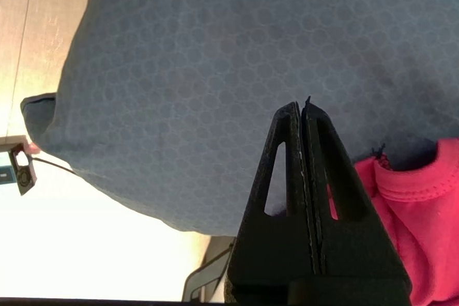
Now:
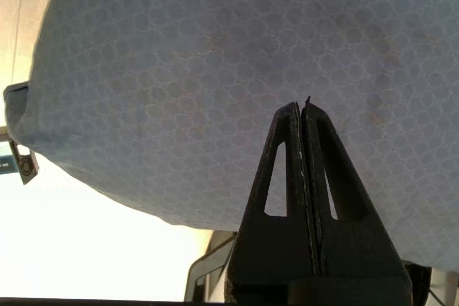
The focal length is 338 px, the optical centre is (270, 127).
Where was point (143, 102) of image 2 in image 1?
[166, 115]
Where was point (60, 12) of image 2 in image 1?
[93, 34]
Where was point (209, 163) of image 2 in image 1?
[222, 171]
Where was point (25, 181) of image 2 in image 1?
[22, 192]
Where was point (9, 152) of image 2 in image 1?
[8, 163]
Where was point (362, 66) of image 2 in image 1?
[361, 86]
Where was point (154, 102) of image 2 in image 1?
[176, 115]
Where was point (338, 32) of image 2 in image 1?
[340, 57]
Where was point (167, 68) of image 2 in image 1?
[189, 85]
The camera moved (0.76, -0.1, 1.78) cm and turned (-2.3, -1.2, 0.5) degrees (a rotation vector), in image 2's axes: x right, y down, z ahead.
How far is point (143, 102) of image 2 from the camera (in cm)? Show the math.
In image 1: (166, 115)
Lens distortion: small
Corrected for the turn = (166, 115) rotated by (2.3, 1.2, -0.5) degrees = (173, 102)
Parallax in x = 173 - 143 = 30 px
Pixels from centre = 173 - 270 = -97 px
Depth = (focal length * move right - pixels from centre * move ahead) / parallax = (338 * 0.76 - (-97) * 1.78) / 30 = (256.88 - (-172.66)) / 30 = 429.54 / 30 = 14.3 cm
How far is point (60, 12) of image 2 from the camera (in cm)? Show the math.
In image 1: (93, 34)
Lens distortion: small
Corrected for the turn = (93, 34) rotated by (2.3, 1.2, -0.5) degrees = (99, 22)
Parallax in x = 99 - 60 = 39 px
Pixels from centre = 99 - 270 = -171 px
Depth = (focal length * move right - pixels from centre * move ahead) / parallax = (338 * 0.76 - (-171) * 1.78) / 39 = (256.88 - (-304.38)) / 39 = 561.26 / 39 = 14.4 cm
